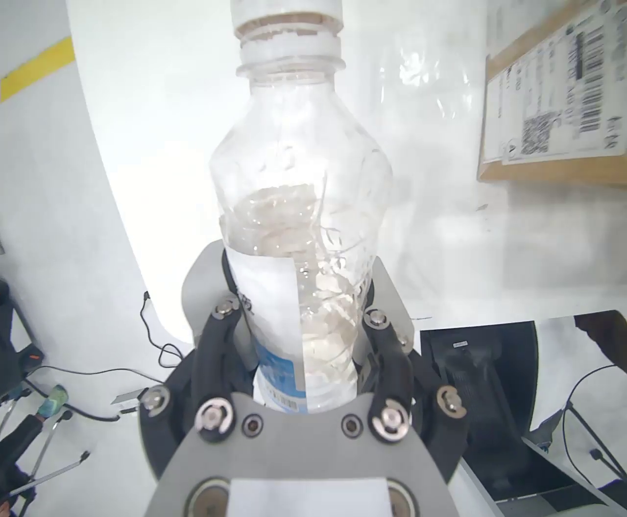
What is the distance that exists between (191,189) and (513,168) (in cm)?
32.3

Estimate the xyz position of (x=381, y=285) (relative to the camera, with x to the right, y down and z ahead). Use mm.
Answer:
(36, 11, 109)

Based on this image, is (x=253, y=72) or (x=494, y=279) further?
(x=494, y=279)

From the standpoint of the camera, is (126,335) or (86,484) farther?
(86,484)

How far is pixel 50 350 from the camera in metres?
1.220

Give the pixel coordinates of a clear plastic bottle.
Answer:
[299,206]

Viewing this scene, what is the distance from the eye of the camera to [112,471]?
4.797 ft

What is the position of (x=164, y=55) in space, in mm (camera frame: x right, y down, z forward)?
(-154, -225, 238)

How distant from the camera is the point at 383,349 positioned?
0.263 ft

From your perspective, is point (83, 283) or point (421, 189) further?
point (83, 283)

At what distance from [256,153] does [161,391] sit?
3.09 inches

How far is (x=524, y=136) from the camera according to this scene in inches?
6.56

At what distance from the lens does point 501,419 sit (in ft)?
1.951

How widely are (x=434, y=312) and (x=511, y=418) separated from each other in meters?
0.629

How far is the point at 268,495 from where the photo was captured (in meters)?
0.045

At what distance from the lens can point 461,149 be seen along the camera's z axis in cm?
23.1

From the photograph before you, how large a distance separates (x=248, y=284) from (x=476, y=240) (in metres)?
0.274

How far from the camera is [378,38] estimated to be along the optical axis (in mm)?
214
